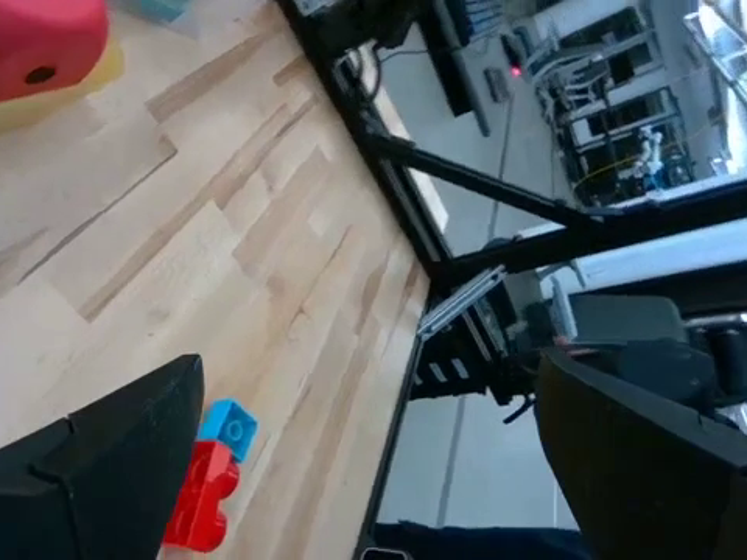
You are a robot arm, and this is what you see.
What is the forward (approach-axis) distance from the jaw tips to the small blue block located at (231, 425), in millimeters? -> About 197 mm
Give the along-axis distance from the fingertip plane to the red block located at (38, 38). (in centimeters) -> About 15.3 cm
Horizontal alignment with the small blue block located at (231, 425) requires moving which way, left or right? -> Left
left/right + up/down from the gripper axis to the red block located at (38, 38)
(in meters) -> 0.138 m left, then 0.083 m up
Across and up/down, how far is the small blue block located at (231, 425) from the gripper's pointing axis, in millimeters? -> 72 mm left, then 154 mm down
